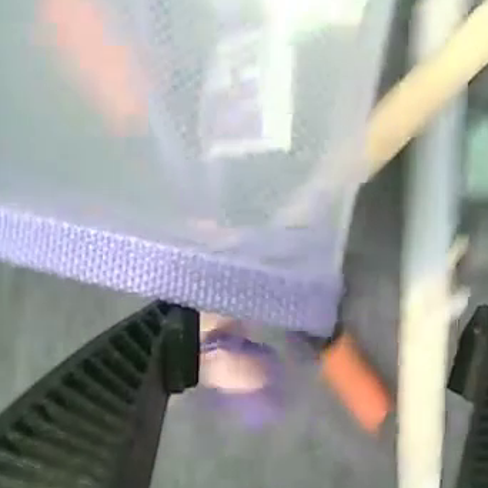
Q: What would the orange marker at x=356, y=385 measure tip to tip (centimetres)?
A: 2.6cm
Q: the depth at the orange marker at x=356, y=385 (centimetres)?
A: 16.9cm
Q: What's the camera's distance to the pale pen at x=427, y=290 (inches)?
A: 6.4in
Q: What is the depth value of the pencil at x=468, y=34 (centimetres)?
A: 14.5cm
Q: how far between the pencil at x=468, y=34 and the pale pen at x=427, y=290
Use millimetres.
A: 62mm
